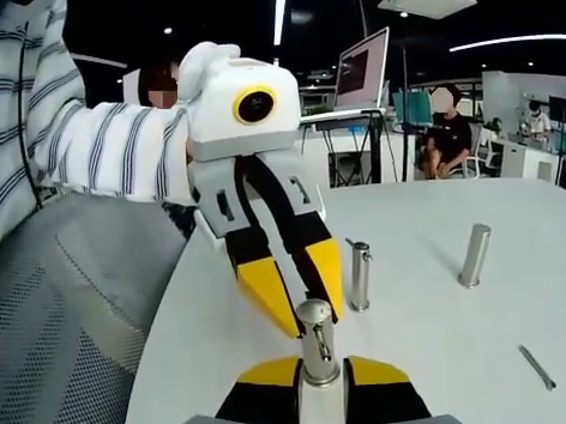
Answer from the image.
Q: What distance separates the surface at <320, 244> from the camera? Roughly is fine.
A: 0.15 m.
Q: distance from camera to the surface at <288, 29>? Roughly is fine.
A: 3.32 m.
Q: Estimate the camera's range to the surface at <230, 235>. Roughly is fine.
A: 0.14 m.
Q: Find the depth of the surface at <481, 153>. Roughly is fine.
A: 2.54 m.
Q: farther from camera: the surface at <133, 68> or the surface at <517, 347>?
A: The surface at <133, 68>.
